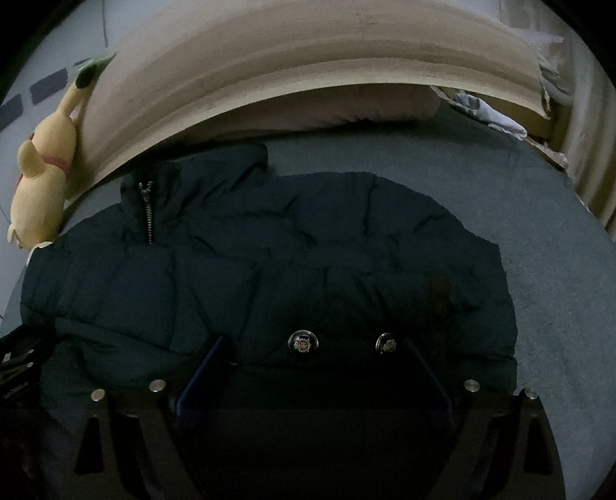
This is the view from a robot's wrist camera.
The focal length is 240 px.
nearer item, the surface at (280, 362) vs the surface at (184, 241) = surface at (280, 362)
the surface at (178, 215) distance from viewpoint (centimeters) = 16.1
depth reading for the surface at (464, 153) (centimeters) = 30.0
the surface at (439, 311) z-depth (centimeters) = 10.4
camera depth of the surface at (228, 92) (centimeters) = 26.6
the surface at (190, 210) depth from viewpoint (centimeters) = 16.2
